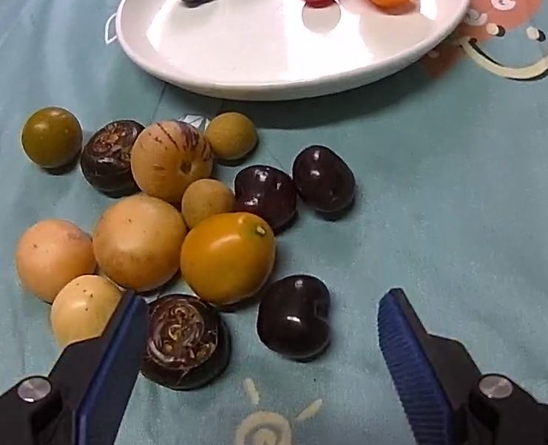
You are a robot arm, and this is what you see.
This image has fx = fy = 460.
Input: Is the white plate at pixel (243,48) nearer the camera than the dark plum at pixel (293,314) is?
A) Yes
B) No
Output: B
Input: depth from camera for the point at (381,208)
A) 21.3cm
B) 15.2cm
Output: A
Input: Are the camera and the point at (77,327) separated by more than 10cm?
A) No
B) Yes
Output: B
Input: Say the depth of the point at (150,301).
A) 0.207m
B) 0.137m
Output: A
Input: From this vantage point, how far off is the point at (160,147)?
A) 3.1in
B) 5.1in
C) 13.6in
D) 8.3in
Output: D
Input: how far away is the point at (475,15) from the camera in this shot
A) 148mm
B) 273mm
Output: B
